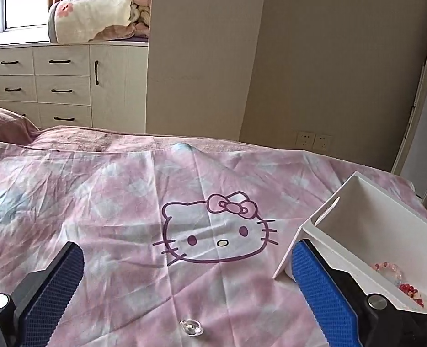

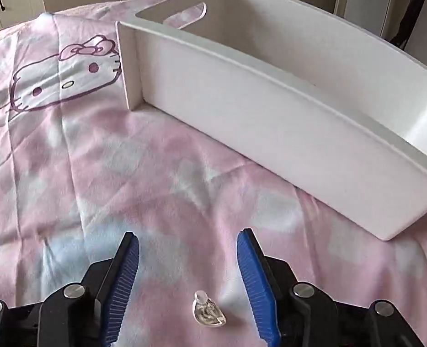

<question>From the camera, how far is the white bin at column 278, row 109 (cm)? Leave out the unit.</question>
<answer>18.6</answer>
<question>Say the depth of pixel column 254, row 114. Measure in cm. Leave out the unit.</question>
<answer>20.4</answer>
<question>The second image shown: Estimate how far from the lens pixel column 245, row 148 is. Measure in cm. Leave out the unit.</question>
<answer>24.2</answer>
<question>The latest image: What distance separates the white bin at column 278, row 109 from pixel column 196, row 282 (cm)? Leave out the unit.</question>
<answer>13.3</answer>
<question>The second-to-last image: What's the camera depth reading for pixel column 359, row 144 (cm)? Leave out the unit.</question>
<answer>125.2</answer>
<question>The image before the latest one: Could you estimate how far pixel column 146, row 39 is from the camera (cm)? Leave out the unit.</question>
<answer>122.2</answer>
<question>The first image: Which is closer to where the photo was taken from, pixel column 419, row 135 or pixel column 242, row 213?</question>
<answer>pixel column 242, row 213</answer>
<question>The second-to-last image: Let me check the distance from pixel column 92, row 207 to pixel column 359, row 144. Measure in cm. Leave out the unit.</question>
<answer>126.3</answer>
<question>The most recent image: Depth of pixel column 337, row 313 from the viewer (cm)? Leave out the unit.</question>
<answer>6.8</answer>
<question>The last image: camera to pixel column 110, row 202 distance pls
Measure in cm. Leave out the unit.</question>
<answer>21.5</answer>
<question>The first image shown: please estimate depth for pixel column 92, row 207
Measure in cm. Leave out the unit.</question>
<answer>39.1</answer>
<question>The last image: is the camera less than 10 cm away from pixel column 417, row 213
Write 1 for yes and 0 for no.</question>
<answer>0</answer>
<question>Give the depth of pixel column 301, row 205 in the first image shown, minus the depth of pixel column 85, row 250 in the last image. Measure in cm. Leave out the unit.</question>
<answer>26.4</answer>
